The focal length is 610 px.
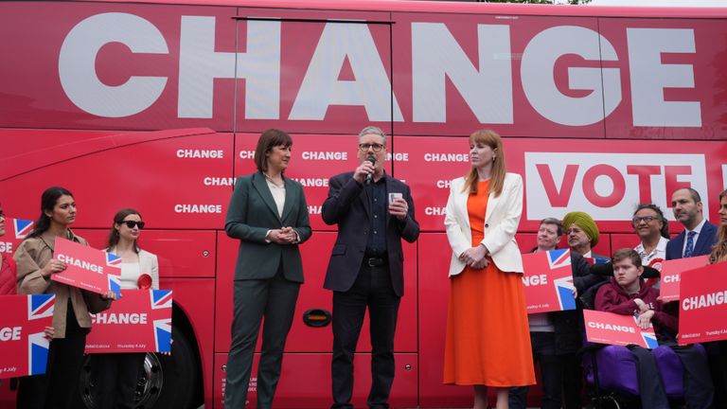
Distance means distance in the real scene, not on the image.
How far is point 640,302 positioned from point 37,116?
5326mm

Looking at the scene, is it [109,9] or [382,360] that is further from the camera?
[109,9]

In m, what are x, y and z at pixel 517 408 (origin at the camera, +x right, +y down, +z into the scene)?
(1.29, 1.71, 5.13)

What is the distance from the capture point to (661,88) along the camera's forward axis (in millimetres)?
5832

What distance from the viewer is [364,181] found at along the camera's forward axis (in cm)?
456

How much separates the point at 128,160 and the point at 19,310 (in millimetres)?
1701

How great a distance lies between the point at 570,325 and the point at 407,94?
2.51 m

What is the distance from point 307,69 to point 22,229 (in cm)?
283

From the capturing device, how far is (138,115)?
5.48 m

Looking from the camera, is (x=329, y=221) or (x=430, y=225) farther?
(x=430, y=225)

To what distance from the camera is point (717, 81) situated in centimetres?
587

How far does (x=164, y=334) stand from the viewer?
5.05 m

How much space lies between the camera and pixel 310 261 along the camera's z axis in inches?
220

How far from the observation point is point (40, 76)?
5.46 metres

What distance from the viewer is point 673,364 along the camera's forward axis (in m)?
4.48

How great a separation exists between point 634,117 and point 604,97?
345 millimetres

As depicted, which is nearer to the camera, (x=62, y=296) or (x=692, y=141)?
(x=62, y=296)

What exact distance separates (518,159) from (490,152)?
3.59 ft

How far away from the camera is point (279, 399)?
5.42 meters

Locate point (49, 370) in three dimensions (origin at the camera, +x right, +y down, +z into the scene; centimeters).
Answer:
(-227, 120, 443)

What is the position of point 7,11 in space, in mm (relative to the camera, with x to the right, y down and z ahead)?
(-3222, -1742, 5535)
